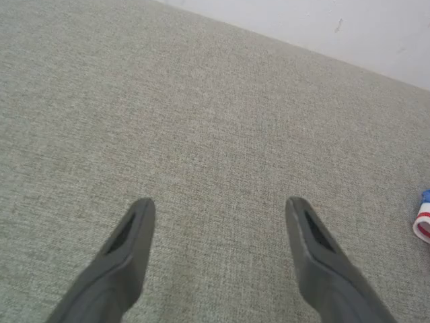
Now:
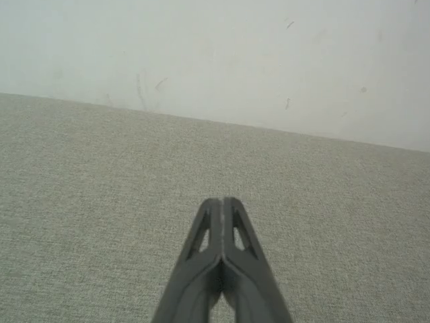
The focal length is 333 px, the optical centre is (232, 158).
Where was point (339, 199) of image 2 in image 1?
[406, 152]
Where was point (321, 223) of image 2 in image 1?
[387, 180]
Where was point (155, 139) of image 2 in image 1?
[183, 40]
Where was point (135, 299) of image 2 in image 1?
[152, 251]
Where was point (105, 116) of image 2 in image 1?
[120, 1]
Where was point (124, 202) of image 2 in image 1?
[141, 115]
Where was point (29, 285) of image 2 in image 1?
[6, 212]
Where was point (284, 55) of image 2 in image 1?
out of view
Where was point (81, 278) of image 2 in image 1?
[80, 212]
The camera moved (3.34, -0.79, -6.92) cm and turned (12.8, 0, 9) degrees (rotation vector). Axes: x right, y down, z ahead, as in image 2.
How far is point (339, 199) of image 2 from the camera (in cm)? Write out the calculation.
Match in image 1: (406, 152)
Lens distortion: small
With the camera's turn undone = (406, 152) rotated by (-12.8, 0, -9) degrees = (411, 199)
Parallax in x = 411 - 339 = 72 px
Pixels from centre = 411 - 232 = 179 px
Depth = (focal length * move right - pixels from centre * move ahead) / parallax = (333 * 3.34 - 179 * (-6.92)) / 72 = (1112.22 - (-1238.68)) / 72 = 2350.9 / 72 = 32.7 cm
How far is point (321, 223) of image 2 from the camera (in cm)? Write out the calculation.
Match in image 1: (387, 180)
Lens distortion: small
With the camera's turn undone = (387, 180) rotated by (-12.8, 0, -9) degrees = (400, 231)
Parallax in x = 400 - 321 = 79 px
Pixels from centre = 400 - 232 = 168 px
Depth = (focal length * move right - pixels from centre * move ahead) / parallax = (333 * 3.34 - 168 * (-6.92)) / 79 = (1112.22 - (-1162.56)) / 79 = 2274.78 / 79 = 28.8 cm
